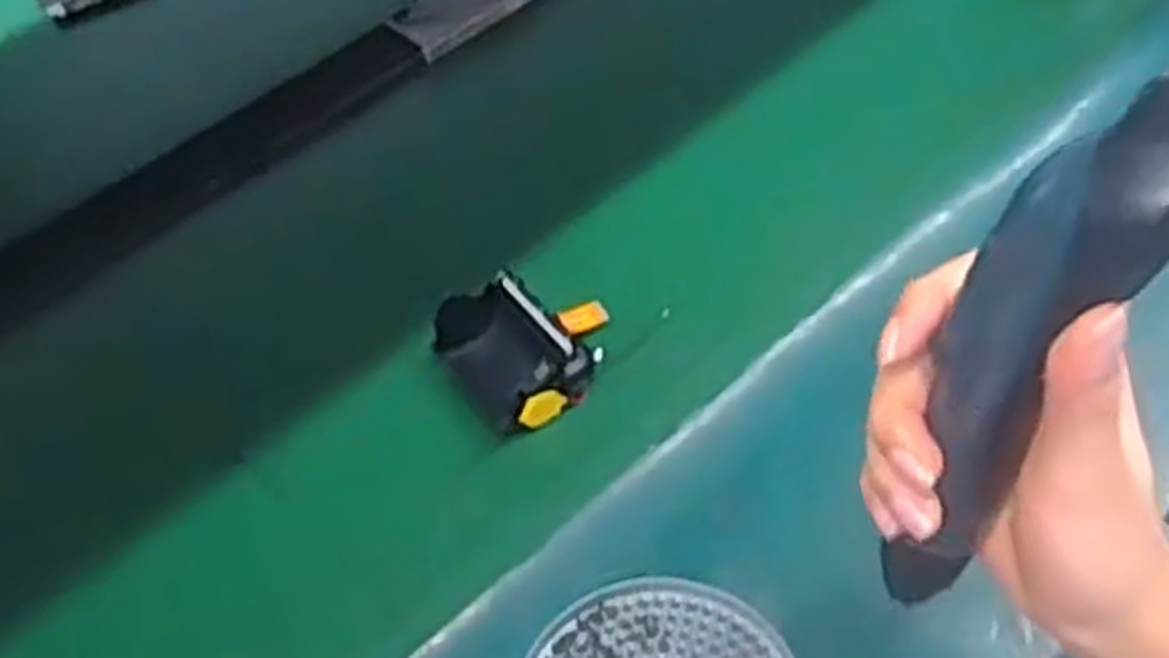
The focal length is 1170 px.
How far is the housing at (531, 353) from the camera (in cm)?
55.9
